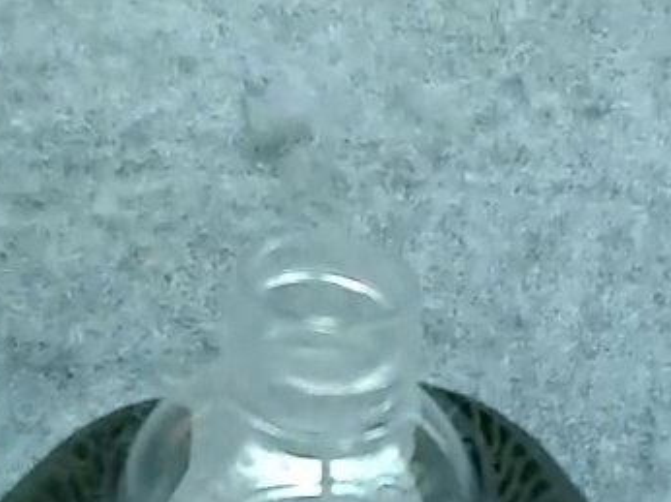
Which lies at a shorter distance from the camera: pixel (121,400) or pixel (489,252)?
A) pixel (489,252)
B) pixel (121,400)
B
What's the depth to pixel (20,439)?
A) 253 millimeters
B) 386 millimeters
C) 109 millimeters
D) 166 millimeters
D
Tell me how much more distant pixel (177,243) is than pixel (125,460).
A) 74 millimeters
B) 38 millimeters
A
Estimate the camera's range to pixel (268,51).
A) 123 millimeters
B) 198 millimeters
B
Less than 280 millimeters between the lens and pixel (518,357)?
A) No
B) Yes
B
